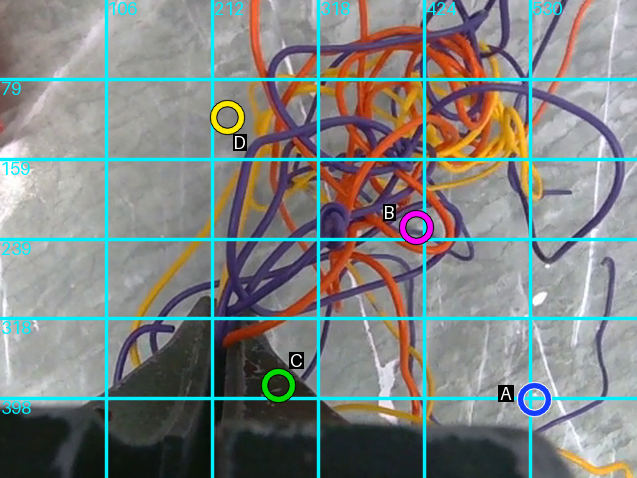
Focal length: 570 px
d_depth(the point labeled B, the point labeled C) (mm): 165
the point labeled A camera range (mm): 284
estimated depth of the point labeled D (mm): 220
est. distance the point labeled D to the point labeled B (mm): 94
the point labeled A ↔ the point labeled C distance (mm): 230
